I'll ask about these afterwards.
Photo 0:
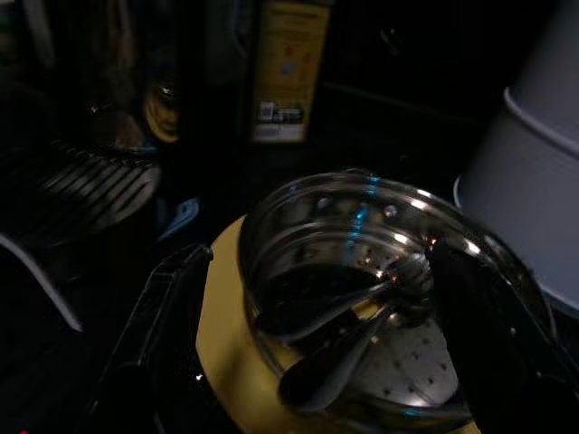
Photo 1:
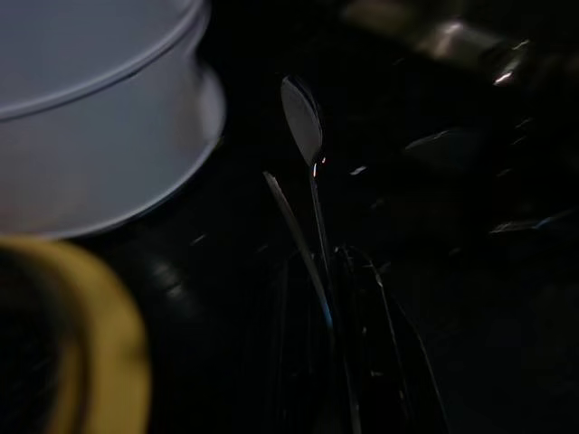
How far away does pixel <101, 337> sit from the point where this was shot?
Around 0.185 m
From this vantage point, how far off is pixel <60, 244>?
Around 0.225 m
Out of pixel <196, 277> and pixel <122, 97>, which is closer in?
Pixel <122, 97>
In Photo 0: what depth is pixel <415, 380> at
Around 0.170 m
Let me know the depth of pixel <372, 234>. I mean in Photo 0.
Around 0.255 m
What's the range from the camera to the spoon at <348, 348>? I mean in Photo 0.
Around 0.149 m
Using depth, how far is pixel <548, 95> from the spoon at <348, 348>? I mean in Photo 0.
Around 0.242 m
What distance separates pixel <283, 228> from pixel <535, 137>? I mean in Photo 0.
Around 0.201 m
